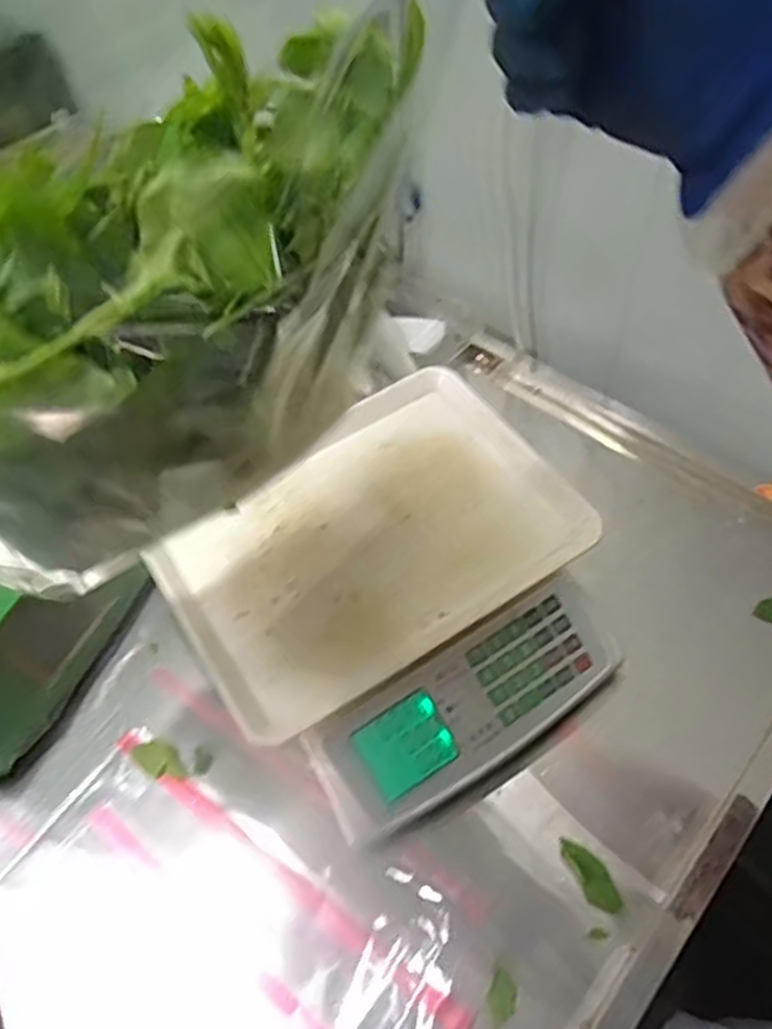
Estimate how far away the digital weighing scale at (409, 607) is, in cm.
58.1
